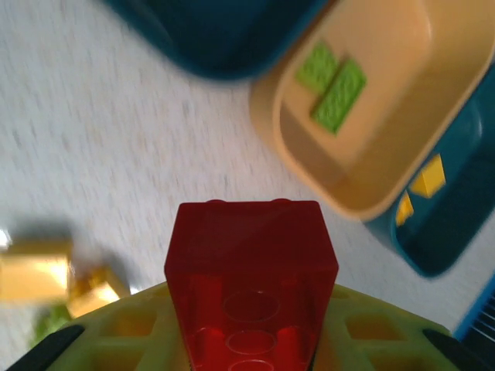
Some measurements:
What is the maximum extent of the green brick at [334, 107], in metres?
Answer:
0.064
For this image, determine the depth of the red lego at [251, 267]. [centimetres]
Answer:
5.8
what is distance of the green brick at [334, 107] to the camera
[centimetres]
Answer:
28.7
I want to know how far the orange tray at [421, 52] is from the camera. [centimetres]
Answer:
32.6
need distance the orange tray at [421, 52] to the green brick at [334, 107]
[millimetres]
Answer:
135
